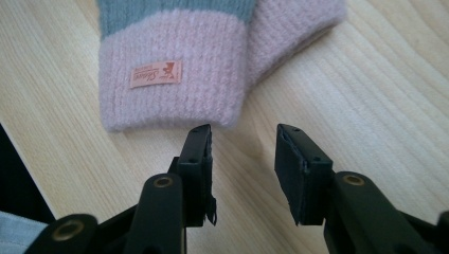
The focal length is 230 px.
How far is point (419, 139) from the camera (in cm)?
11.8
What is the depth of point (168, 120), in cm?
10.8
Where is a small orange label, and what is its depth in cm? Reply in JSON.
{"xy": [161, 72], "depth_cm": 10.6}
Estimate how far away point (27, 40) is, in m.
0.146
